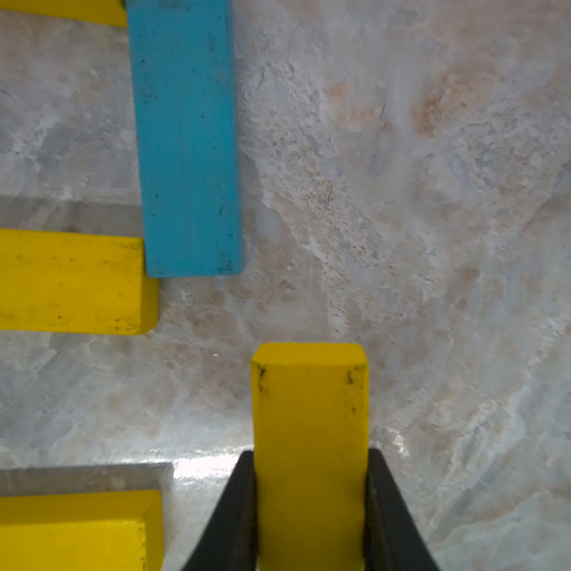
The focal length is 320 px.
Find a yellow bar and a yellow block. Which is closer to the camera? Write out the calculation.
Yellow bar: pixel (101, 532), depth: about 10.9 cm
Yellow block: pixel (310, 379), depth: about 7.8 cm
Comparison: 7.8 < 10.9
Closer to the camera: yellow block
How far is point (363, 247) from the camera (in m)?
0.122
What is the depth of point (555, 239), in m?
0.127
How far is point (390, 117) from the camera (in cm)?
11.8
